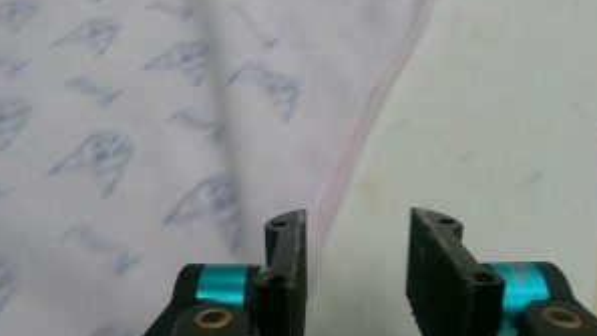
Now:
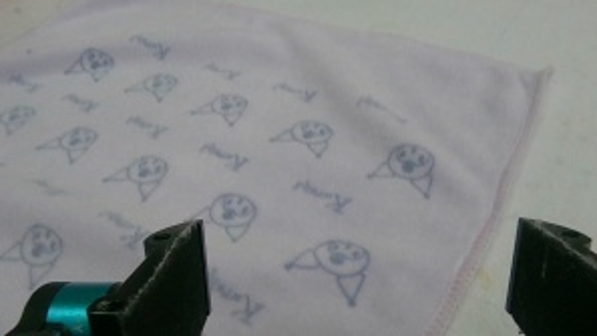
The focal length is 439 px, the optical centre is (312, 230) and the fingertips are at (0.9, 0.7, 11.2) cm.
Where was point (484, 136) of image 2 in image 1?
[360, 49]
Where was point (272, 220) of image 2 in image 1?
[148, 158]
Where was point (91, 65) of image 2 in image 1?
out of view
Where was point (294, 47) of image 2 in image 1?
out of view
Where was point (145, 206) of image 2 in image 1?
[3, 157]
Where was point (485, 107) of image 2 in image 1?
[366, 17]
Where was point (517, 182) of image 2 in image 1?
[389, 95]
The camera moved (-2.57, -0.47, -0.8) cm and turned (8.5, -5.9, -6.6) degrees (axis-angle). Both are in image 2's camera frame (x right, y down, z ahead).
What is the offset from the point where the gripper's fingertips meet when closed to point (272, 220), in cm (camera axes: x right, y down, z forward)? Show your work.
Same point in image 1: (148, 158)
Lens distortion: small
With the camera's turn undone = (148, 158) rotated by (-8.5, 5.9, 6.6) degrees = (205, 210)
Shift in x = 205 − 272 = -67 px
Pixels from centre = 205 − 312 = -107 px
Depth = (focal length × move right − pixels from centre × move ahead) / shift = (439 × (-2.57) − (-107) × (-0.8)) / (-67) = (-1128.23 − 85.6) / (-67) = -1213.83 / (-67) = 18.1 cm
Right of the camera = (x − centre x) × depth / focal length = (272 − 312) × 18.1 / 439 = -1.6 cm
Down from the camera = (y − centre y) × depth / focal length = (220 − 230) × 18.1 / 439 = -0.4 cm
From the fingertips = (right, down, depth) − fingertips = (-1.6, -0.4, 18.1) − (0.9, 0.7, 11.2) = (-2.5, -1.1, 6.9) cm
If I closed now, would that point be between the fingertips? no
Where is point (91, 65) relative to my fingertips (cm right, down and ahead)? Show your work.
Same point in image 1: out of view, so can't triangulate
Estimated depth ≈ 28.6 cm
Right of the camera ≈ -14.6 cm
Down from the camera ≈ -10.9 cm
From the fingertips = (right, down, depth) − fingertips = (-14.6, -10.9, 28.6) − (0.9, 0.7, 11.2) = (-15.5, -11.6, 17.4) cm
If I closed now, would that point be between the fingertips? no
